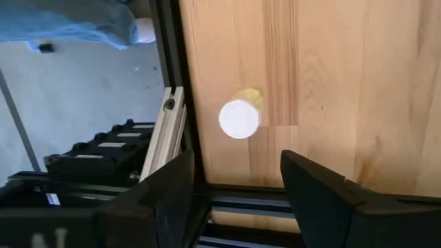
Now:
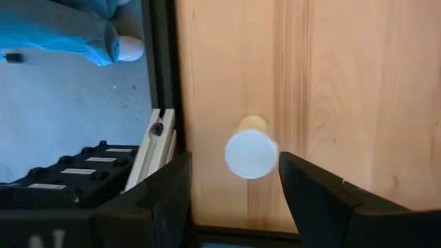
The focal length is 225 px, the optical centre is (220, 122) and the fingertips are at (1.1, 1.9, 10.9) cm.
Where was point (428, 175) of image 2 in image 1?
[407, 134]
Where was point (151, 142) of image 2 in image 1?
[165, 115]
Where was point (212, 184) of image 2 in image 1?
[218, 150]
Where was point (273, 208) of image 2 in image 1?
[272, 167]
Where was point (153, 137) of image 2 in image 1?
[166, 111]
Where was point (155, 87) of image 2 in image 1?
[166, 69]
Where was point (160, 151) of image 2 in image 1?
[173, 123]
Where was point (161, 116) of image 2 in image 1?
[173, 93]
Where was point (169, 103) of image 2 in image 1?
[179, 81]
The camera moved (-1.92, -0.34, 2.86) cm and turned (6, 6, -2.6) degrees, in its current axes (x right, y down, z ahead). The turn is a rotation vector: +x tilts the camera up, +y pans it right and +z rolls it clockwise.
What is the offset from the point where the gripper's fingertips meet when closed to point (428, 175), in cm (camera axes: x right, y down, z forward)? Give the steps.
Same point in image 1: (407, 134)
Lens distortion: small
With the camera's turn undone = (407, 134) rotated by (-6, -6, 2.6) degrees = (371, 164)
Parallax in x = 371 - 428 = -57 px
Pixels from centre = 371 - 220 = 151 px
Depth = (focal length * move right - pixels from centre * move ahead) / parallax = (225 * (-1.92) - 151 * 2.86) / (-57) = (-432 - 431.86) / (-57) = -863.86 / (-57) = 15.2 cm
Right of the camera ~ 14.3 cm
Down from the camera ~ 3.6 cm
Offset = (right, down, depth) - fingertips = (14.3, 3.6, 15.2) - (1.1, 1.9, 10.9) = (13.2, 1.7, 4.3) cm
Between the fingers? no
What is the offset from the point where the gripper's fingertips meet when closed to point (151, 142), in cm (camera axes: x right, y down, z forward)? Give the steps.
Same point in image 1: (165, 115)
Lens distortion: small
With the camera's turn undone = (165, 115) rotated by (-6, -6, 2.6) degrees = (139, 136)
Parallax in x = 139 - 151 = -12 px
Pixels from centre = 139 - 220 = -81 px
Depth = (focal length * move right - pixels from centre * move ahead) / parallax = (225 * (-1.92) - (-81) * 2.86) / (-12) = (-432 - (-231.66)) / (-12) = -200.34 / (-12) = 16.7 cm
Right of the camera = (x - centre x) * depth / focal length = (151 - 220) * 16.7 / 225 = -5.1 cm
Down from the camera = (y - centre y) * depth / focal length = (142 - 122) * 16.7 / 225 = 1.5 cm
Offset = (right, down, depth) - fingertips = (-5.1, 1.5, 16.7) - (1.1, 1.9, 10.9) = (-6.2, -0.4, 5.8) cm
Between the fingers? no
